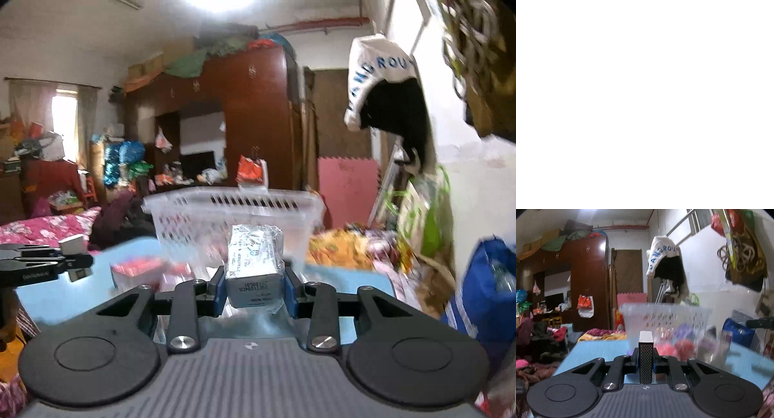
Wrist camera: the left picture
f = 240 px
Operator: How far into the scene is the dark red wardrobe located at [258, 128], counting from the camera? Use m.
Robot: The dark red wardrobe located at [258, 128] sits about 2.51 m away.
Operator: How far into the scene is the pink foam mat located at [348, 186], counting from the camera? Use m.
Robot: The pink foam mat located at [348, 186] sits about 2.64 m away.
Operator: How far into the scene is the slim box located at [72, 245], counting from the camera? Use m.
Robot: The slim box located at [72, 245] sits about 0.23 m away.
